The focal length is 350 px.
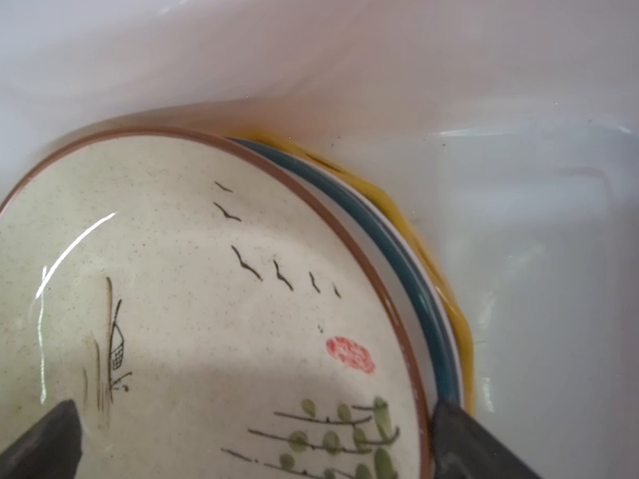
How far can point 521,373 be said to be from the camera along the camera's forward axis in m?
0.172

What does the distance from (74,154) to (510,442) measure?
8.21 inches

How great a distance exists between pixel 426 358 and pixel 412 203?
72 millimetres

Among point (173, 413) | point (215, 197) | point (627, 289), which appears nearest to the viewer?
point (215, 197)

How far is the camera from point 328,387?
125 mm

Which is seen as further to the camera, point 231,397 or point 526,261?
point 526,261

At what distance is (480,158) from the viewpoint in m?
0.160

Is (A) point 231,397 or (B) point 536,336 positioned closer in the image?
(A) point 231,397

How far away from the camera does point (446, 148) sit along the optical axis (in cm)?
16.0

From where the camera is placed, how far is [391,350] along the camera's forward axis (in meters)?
0.109

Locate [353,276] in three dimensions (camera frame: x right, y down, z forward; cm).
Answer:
(0.9, 1.0, 10.8)

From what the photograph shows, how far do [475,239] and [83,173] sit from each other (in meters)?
0.160

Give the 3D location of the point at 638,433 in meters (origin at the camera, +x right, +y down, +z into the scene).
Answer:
(0.120, 0.070, 0.169)

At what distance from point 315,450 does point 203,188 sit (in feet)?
0.305

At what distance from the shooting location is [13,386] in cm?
13.4

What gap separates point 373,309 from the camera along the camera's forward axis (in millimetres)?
109

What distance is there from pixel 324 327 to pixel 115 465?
0.351 ft

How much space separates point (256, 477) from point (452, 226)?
123mm

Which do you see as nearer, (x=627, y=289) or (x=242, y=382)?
(x=242, y=382)

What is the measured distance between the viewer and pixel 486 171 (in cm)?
16.1

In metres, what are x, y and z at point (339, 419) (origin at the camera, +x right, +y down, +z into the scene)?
(0.005, 0.056, 0.125)

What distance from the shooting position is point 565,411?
17.2 centimetres

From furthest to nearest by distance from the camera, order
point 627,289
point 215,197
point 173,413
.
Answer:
1. point 627,289
2. point 173,413
3. point 215,197
